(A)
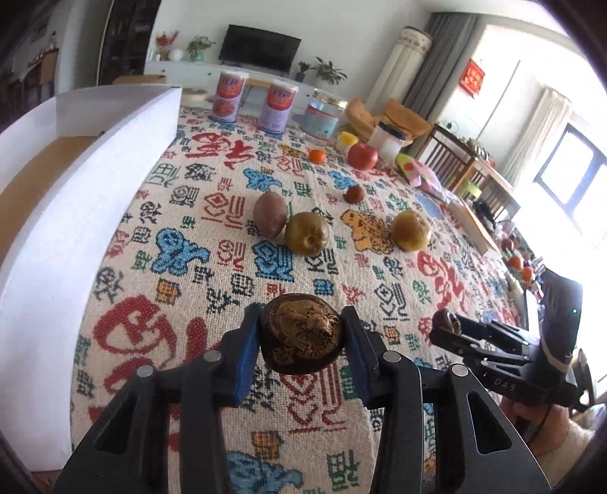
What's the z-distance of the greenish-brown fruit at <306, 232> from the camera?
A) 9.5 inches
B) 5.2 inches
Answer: A
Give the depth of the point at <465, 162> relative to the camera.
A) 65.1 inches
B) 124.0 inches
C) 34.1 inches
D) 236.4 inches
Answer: A
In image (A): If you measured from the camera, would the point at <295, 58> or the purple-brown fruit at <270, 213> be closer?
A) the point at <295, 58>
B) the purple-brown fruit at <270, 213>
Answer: B
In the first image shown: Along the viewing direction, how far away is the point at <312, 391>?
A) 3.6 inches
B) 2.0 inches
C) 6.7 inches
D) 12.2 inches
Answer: C
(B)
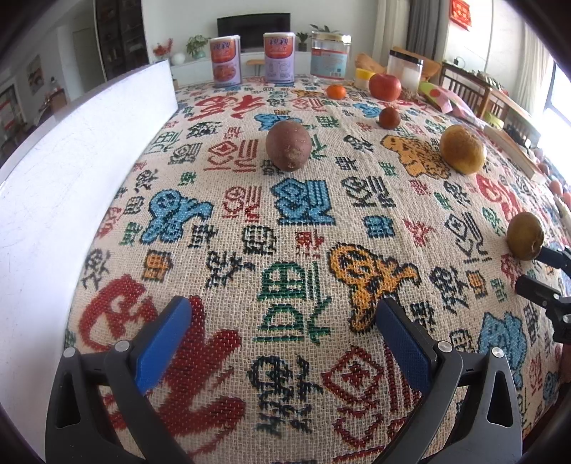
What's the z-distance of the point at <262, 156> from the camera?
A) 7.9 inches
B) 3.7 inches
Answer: A
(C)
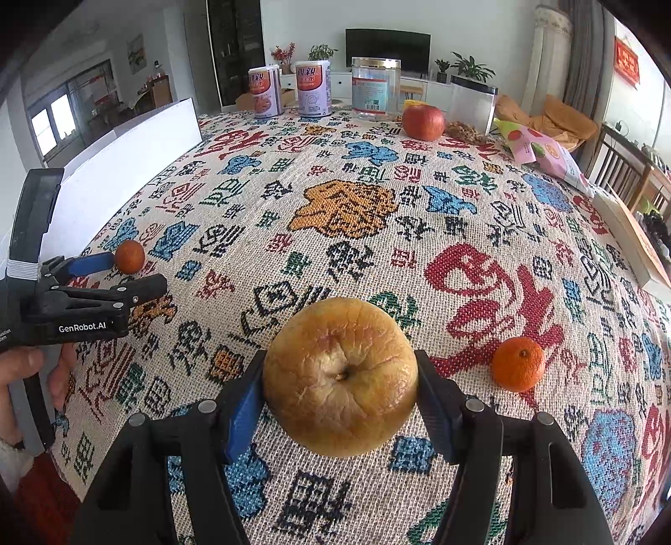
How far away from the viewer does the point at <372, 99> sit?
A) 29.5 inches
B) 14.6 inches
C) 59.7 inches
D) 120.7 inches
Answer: B
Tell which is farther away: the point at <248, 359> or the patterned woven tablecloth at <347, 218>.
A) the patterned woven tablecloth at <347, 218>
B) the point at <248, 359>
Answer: A
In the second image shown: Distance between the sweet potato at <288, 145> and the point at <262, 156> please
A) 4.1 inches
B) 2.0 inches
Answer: B
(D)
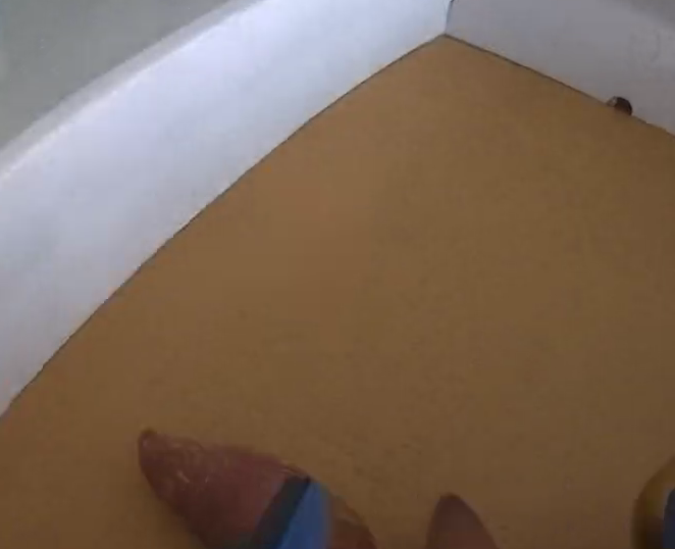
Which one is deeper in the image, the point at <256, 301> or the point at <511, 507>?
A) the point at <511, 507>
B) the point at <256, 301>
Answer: B
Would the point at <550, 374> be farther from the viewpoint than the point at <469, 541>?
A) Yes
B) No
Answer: A
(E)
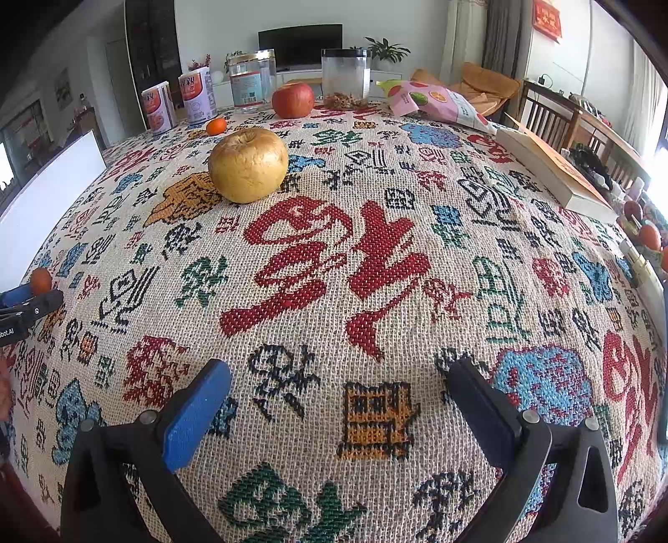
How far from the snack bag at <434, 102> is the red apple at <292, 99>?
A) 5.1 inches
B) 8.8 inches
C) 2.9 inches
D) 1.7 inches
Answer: B
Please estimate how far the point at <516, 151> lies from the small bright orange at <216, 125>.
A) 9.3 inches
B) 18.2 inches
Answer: B
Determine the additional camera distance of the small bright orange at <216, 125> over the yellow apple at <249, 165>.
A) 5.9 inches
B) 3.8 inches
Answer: A
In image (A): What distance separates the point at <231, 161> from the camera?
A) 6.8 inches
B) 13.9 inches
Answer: B
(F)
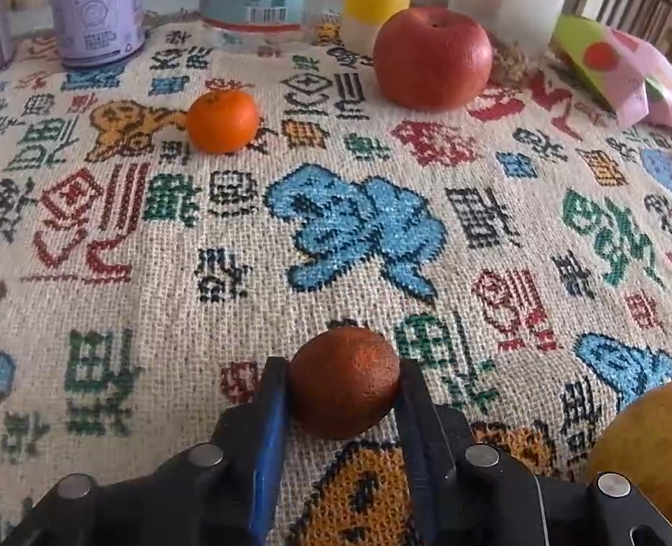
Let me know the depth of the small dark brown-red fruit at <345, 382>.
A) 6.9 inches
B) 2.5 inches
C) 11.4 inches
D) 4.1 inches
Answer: D
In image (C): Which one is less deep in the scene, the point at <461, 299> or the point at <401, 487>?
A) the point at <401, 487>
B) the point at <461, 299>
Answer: A
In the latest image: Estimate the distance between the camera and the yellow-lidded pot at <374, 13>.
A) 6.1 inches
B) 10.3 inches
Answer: B
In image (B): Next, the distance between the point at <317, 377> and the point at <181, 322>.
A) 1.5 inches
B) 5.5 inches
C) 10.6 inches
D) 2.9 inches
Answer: D
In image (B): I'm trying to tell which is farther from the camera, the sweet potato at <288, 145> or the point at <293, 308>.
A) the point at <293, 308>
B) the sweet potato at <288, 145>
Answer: B
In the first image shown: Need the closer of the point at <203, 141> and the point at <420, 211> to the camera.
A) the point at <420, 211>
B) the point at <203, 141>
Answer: B
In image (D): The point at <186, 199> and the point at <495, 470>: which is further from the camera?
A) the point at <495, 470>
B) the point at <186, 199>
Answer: B
